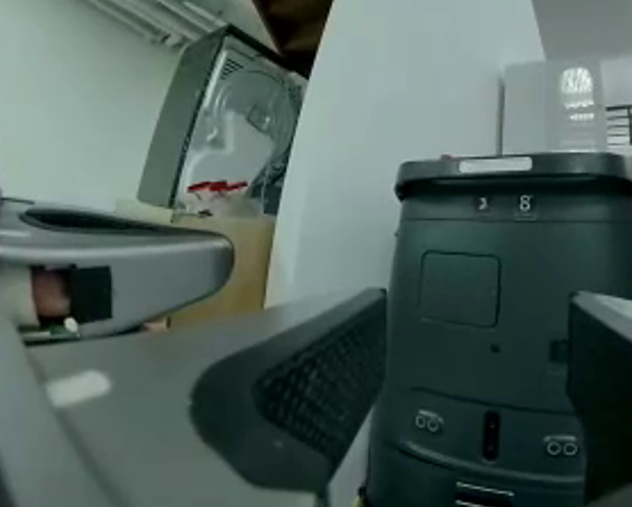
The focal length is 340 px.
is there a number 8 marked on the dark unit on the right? Yes, there's an 8 near its top edge.
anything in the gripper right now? No, the jaws are open and don't appear to be holding anything.
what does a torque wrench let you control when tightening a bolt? How much torque is applied
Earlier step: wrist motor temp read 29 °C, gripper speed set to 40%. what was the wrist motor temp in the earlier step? 29 °C
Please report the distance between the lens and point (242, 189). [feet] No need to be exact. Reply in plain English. Point (242, 189) sits 4 ft from the camera.
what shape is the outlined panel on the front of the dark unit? Roughly square with rounded corners
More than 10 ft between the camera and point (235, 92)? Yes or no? no
